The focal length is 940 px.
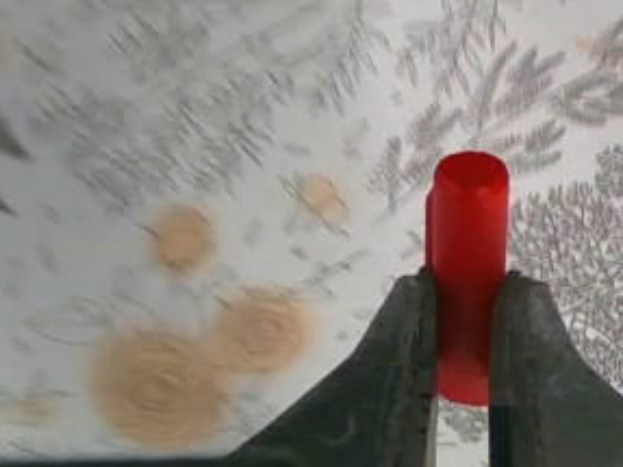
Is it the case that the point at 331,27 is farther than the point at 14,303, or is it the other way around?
the point at 14,303

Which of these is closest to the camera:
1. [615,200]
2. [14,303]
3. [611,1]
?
[611,1]

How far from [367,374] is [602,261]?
0.200 meters

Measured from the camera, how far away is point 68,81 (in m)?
0.286

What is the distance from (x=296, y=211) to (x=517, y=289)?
168 mm

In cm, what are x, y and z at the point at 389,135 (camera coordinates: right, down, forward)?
(2.4, -2.9, 27.5)

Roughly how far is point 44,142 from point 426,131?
0.113 meters

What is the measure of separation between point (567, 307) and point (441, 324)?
0.187 meters

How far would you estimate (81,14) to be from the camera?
27.8 cm

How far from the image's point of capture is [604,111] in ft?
0.857

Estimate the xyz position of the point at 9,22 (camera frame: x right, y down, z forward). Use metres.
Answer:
(-0.083, -0.060, 0.283)

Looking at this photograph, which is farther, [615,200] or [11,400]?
[11,400]

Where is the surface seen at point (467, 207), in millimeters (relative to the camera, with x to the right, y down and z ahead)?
(22, -4, 130)

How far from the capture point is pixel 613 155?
0.871 feet

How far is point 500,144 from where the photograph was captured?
0.271m

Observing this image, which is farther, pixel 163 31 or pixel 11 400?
pixel 11 400

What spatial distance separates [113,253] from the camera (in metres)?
0.306

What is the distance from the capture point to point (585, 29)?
253 millimetres

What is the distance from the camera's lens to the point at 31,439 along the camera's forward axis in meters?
0.339

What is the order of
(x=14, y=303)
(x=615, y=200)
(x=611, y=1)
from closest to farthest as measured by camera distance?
(x=611, y=1), (x=615, y=200), (x=14, y=303)

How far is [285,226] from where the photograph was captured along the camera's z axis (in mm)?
292

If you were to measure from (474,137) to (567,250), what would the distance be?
4.6cm
